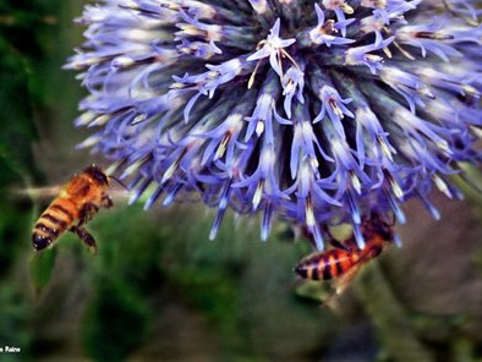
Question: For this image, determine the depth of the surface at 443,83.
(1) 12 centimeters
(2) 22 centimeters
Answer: 1

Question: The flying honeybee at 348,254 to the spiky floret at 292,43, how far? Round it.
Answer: 3 centimeters.

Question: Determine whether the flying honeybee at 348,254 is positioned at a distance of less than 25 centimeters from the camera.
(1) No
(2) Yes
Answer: 2

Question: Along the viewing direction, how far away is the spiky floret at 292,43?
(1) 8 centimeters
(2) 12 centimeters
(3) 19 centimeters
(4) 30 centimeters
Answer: 2

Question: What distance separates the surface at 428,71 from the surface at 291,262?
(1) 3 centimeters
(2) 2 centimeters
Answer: 1

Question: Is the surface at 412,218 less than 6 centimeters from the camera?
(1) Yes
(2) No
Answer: 2

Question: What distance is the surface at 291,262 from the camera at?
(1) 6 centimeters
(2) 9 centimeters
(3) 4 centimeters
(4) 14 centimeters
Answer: 4

